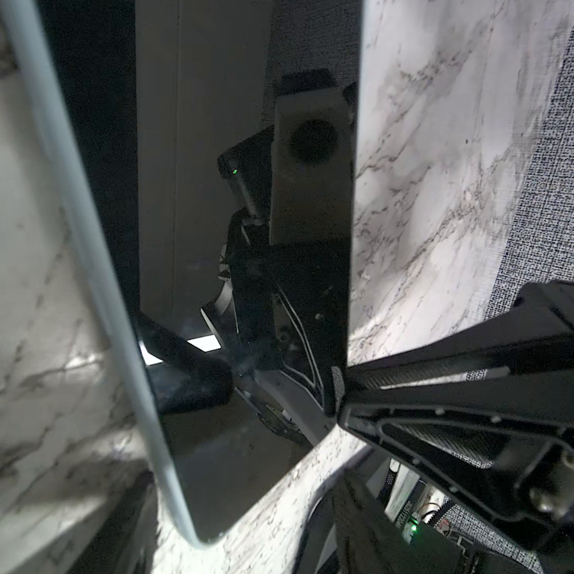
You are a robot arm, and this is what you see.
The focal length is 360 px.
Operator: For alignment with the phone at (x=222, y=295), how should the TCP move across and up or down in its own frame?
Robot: left by 4 millimeters, then up by 43 millimeters
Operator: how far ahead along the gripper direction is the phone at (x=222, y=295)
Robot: 23 millimeters
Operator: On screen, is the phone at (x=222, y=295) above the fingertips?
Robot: yes
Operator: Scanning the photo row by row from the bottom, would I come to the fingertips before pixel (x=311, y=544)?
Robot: no
